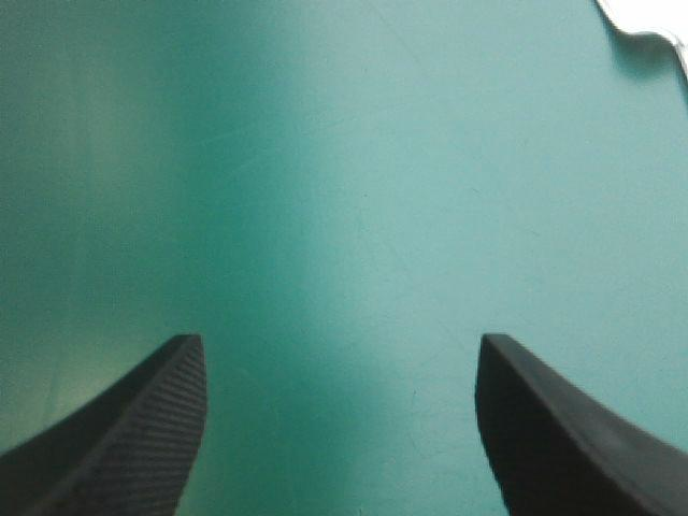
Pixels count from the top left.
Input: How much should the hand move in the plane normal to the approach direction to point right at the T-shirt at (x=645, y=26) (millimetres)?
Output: Right by 220 millimetres, up by 73 millimetres
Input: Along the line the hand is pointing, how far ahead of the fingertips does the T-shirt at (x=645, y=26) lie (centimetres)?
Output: 30.8 centimetres
